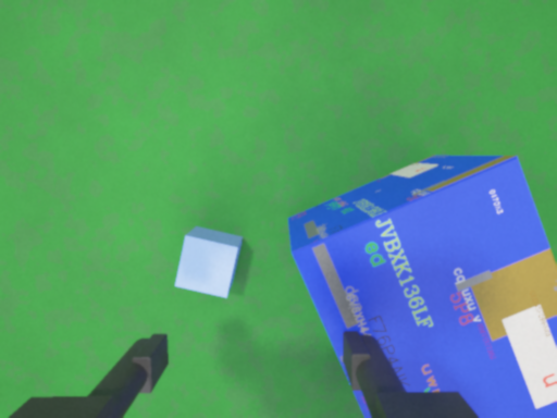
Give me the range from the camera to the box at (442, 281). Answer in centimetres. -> Looks like 16.7 cm.
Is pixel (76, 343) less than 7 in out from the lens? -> No
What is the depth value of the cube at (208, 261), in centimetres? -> Depth: 23.0 cm.
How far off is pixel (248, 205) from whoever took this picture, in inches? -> 10.0 in, roughly.
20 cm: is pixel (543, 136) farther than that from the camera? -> Yes
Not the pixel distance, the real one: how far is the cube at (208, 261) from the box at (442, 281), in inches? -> Around 4.8 in.
